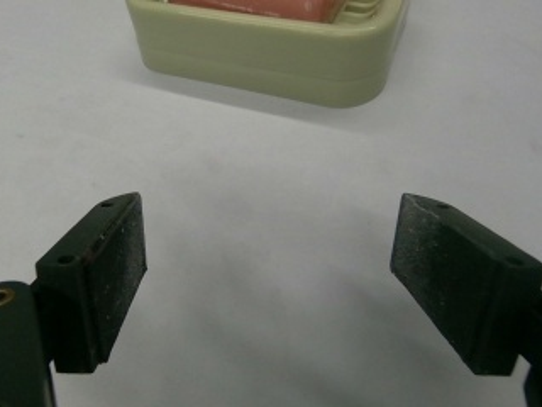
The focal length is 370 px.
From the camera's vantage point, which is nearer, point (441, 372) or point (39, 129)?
point (441, 372)

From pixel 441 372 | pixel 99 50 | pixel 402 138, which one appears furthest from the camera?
pixel 99 50

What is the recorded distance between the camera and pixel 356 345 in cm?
10.8

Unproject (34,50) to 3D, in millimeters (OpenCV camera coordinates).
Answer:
(-135, -88, 198)

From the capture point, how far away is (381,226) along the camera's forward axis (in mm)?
129

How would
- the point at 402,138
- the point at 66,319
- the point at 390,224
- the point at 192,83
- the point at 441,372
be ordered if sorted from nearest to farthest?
the point at 66,319 → the point at 441,372 → the point at 390,224 → the point at 402,138 → the point at 192,83

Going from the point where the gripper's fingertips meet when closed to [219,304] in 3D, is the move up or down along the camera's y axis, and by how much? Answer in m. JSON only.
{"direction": "down", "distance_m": 0.025}

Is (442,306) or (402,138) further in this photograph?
(402,138)

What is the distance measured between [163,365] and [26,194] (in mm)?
93

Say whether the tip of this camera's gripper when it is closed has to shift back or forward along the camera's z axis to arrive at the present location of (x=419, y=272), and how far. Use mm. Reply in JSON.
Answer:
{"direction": "back", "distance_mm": 22}

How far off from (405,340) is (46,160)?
0.154 metres

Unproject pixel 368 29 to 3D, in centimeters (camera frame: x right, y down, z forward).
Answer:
(3.5, -6.3, 13.6)

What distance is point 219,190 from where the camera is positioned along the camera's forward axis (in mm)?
139

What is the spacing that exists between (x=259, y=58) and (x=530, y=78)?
0.115 metres

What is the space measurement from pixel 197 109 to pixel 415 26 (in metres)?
0.117

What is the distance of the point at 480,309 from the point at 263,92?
123 mm

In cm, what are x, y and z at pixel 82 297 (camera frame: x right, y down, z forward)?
(-3.4, 1.7, 6.4)

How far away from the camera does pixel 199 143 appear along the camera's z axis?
0.501ft

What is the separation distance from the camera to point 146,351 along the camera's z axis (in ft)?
0.356

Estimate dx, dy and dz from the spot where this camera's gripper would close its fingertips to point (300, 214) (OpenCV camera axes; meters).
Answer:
(0.012, -0.003, 0.020)

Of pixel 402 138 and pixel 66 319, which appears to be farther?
pixel 402 138

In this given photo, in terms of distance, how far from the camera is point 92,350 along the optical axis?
0.067 metres

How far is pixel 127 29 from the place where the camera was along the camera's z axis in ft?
0.667

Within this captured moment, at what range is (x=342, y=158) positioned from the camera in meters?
0.145

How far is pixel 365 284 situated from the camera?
4.65 inches

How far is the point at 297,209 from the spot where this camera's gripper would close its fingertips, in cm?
2.4

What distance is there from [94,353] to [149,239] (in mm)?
64
